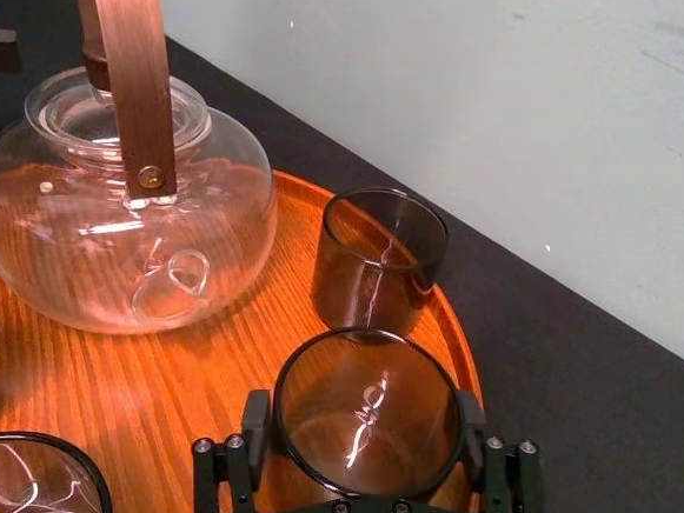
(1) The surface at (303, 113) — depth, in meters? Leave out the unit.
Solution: 0.458
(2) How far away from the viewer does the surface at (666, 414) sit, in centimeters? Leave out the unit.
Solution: 24.6
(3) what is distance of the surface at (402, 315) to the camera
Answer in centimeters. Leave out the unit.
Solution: 24.3
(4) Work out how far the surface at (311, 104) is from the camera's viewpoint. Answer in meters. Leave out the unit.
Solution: 0.445
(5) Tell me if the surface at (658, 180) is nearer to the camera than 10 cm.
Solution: no
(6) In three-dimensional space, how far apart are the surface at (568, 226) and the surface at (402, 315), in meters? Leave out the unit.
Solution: 0.149
